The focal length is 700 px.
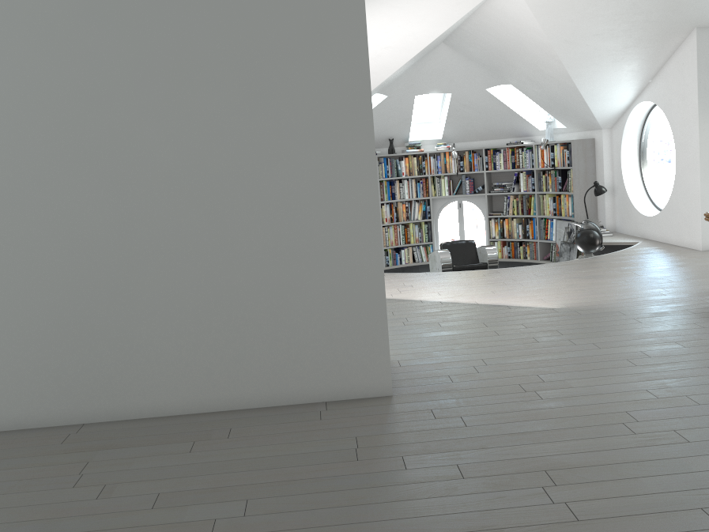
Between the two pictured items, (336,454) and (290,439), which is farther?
(290,439)

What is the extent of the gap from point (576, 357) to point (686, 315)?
1353 mm

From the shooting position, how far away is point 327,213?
3692 mm

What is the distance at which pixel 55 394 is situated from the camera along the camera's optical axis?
374 centimetres

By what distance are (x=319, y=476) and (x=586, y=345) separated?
7.55ft

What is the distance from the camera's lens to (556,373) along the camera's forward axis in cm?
402

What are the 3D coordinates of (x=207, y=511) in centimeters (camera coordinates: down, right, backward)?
(93, -56, -271)

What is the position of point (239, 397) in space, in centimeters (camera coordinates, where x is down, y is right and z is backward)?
(70, -62, -380)

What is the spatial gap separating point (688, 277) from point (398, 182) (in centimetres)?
603

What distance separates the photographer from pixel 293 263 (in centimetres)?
372

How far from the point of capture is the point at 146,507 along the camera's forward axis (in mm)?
2782

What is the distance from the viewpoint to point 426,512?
258cm

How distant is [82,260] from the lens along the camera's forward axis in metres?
3.65

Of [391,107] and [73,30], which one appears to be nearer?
[73,30]

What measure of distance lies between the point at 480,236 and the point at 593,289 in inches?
1223

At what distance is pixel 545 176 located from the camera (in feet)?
36.0

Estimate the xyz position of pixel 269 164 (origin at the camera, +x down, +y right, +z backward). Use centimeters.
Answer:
(-53, -44, -364)

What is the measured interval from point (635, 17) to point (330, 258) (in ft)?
17.5

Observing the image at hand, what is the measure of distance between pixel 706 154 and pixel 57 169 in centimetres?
686

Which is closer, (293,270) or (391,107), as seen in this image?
(293,270)

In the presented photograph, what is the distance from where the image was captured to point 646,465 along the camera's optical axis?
2.82 meters

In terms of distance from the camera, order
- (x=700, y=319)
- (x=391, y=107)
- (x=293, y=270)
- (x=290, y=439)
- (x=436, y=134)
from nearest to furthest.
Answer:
(x=290, y=439) < (x=293, y=270) < (x=700, y=319) < (x=391, y=107) < (x=436, y=134)

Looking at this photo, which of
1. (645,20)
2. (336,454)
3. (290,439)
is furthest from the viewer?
(645,20)
